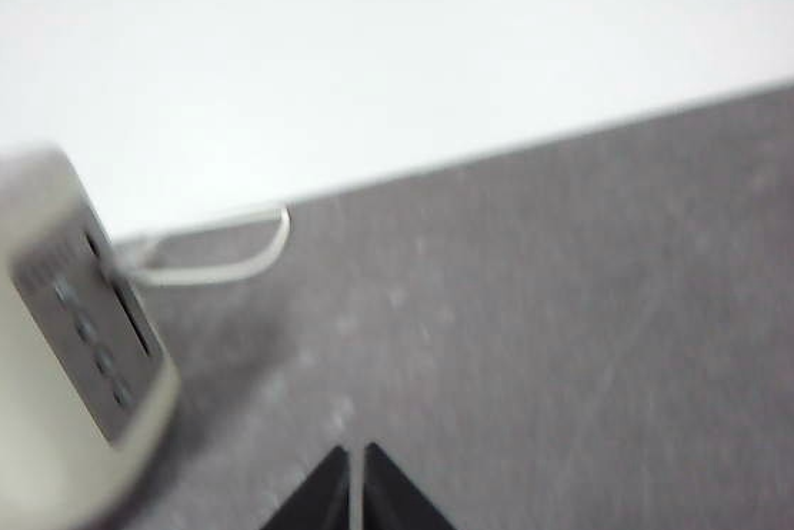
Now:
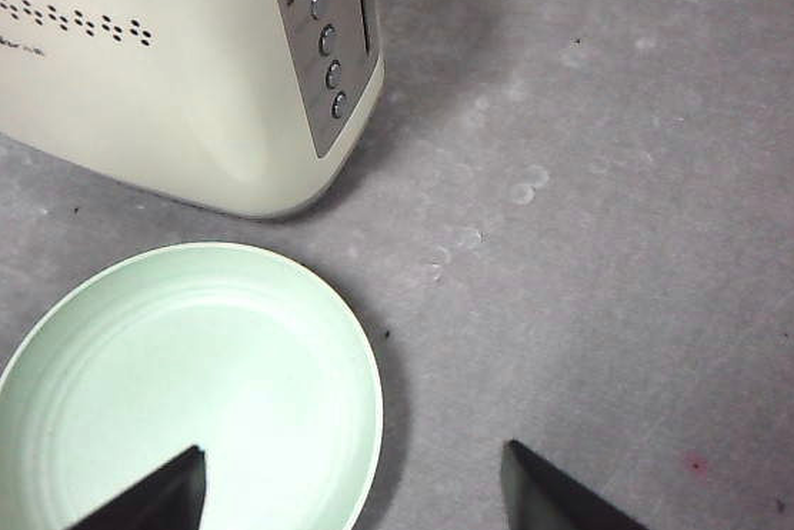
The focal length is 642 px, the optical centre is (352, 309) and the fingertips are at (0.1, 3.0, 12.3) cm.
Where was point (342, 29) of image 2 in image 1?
[104, 324]
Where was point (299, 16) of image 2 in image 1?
[45, 304]
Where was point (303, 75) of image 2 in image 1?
[65, 358]
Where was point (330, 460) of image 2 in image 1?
out of view
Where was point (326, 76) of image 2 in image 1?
[96, 362]
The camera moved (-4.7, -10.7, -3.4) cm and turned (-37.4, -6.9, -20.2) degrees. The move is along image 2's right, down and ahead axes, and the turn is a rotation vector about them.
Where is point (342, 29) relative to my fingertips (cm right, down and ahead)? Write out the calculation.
In image 1: (104, 324)
Lens distortion: small
With the camera's turn undone = (104, 324) rotated by (37.4, 6.9, 20.2) degrees = (234, -245)
Parallax in y = -245 - 29 = -274 px
Pixels from centre = -245 - 309 = -554 px
Depth = (focal length · move down - pixels from centre · move ahead) / parallax = (642 · (-10.7) - (-554) · (-3.4)) / (-274) = (-6869.4 - 1883.6) / (-274) = -8753 / (-274) = 31.9 cm
Right of the camera = (x - centre x) · depth / focal length = (342 - 352) · 31.9 / 642 = -0.5 cm
Down from the camera = (y - centre y) · depth / focal length = (29 - 309) · 31.9 / 642 = -13.9 cm
From the fingertips = (right, down, depth) - fingertips = (-0.5, -13.9, 31.9) - (0.1, 3.0, 12.3) = (-0.6, -16.9, 19.6) cm
Between the fingers? no
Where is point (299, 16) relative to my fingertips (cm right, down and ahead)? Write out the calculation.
In image 1: (45, 304)
Lens distortion: small
With the camera's turn undone = (45, 304) rotated by (37.4, 6.9, 20.2) degrees = (168, -304)
Parallax in y = -304 - 16 = -320 px
Pixels from centre = -304 - 309 = -613 px
Depth = (focal length · move down - pixels from centre · move ahead) / parallax = (642 · (-10.7) - (-613) · (-3.4)) / (-320) = (-6869.4 - 2084.2) / (-320) = -8953.6 / (-320) = 28.0 cm
Right of the camera = (x - centre x) · depth / focal length = (299 - 352) · 28.0 / 642 = -2.3 cm
Down from the camera = (y - centre y) · depth / focal length = (16 - 309) · 28.0 / 642 = -12.8 cm
From the fingertips = (right, down, depth) - fingertips = (-2.3, -12.8, 28.0) - (0.1, 3.0, 12.3) = (-2.4, -15.8, 15.7) cm
Between the fingers? no
